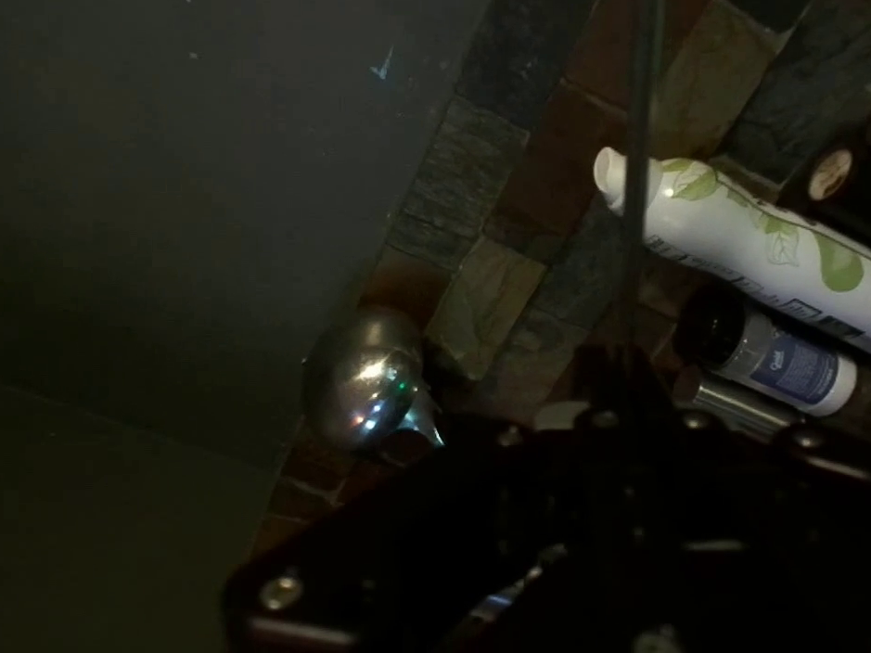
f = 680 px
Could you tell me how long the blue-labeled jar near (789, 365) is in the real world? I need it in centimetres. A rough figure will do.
11
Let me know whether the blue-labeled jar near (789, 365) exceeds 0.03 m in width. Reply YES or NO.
YES
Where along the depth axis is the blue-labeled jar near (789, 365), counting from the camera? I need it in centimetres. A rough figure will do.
40
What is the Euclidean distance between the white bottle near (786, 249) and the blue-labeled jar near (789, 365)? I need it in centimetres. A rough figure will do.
8
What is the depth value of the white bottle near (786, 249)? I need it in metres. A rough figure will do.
0.35
